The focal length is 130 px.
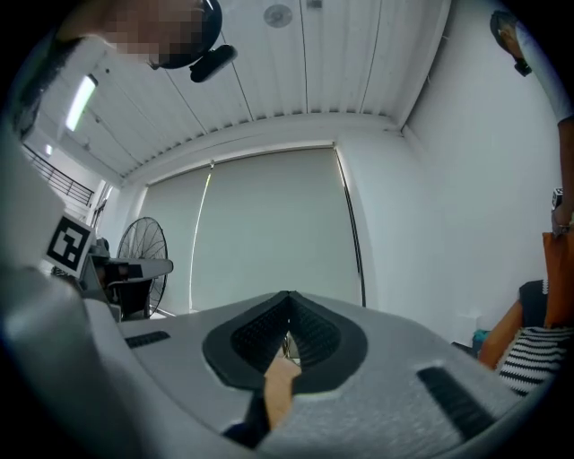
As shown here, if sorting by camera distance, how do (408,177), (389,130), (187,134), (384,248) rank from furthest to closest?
(187,134)
(389,130)
(408,177)
(384,248)

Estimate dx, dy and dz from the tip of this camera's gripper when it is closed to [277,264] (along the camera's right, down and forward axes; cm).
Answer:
(-8.9, 30.4, 113.1)

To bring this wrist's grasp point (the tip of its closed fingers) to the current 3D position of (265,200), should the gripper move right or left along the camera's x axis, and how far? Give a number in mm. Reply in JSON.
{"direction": "left", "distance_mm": 234}

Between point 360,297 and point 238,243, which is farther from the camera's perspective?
point 238,243

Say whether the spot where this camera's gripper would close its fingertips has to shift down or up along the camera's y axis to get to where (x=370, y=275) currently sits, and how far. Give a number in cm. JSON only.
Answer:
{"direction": "down", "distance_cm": 35.1}

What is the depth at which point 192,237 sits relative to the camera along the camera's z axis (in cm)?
143.5

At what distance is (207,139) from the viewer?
158.2 centimetres

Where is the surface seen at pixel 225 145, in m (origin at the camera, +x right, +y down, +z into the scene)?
(-0.860, -1.114, 1.610)

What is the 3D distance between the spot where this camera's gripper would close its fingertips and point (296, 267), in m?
1.153

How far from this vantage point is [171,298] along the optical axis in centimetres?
121.2

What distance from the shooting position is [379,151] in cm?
125.4

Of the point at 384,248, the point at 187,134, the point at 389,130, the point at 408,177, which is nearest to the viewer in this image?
the point at 384,248

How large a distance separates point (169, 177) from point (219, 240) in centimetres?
180.5

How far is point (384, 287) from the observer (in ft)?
2.773

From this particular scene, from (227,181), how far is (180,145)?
1.217 metres

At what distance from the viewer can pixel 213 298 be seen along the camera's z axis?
3.888 ft

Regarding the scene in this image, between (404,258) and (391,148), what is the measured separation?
1.301m

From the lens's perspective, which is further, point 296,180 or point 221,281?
point 296,180

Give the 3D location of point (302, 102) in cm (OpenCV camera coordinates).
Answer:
(18.3, -151.5, 130.6)

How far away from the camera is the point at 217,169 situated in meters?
1.727

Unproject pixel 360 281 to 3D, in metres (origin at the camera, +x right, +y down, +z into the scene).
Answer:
(0.664, 0.506, 1.102)

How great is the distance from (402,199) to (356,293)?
986mm

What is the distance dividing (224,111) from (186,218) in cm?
148.8

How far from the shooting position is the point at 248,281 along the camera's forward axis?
3.979ft

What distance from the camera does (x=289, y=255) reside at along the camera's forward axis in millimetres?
1251

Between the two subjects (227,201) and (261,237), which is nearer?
(261,237)

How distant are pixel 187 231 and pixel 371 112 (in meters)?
2.892
